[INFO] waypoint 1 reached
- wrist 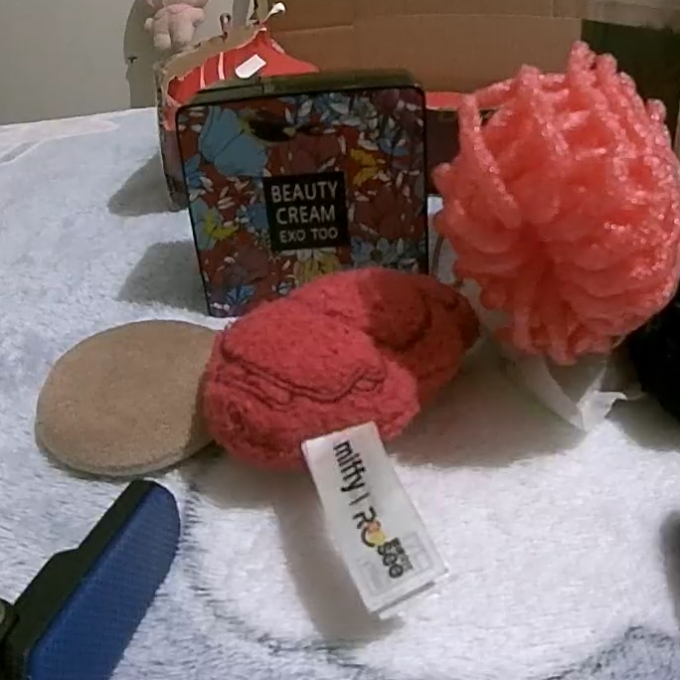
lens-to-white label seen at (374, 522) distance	8.8 centimeters
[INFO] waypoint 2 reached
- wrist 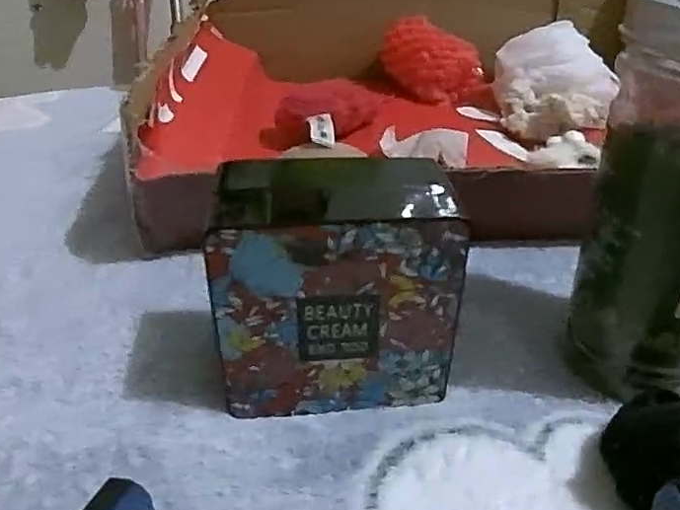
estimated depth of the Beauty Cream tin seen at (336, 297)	15.8 centimeters
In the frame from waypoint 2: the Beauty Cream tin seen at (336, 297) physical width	6.8 centimeters
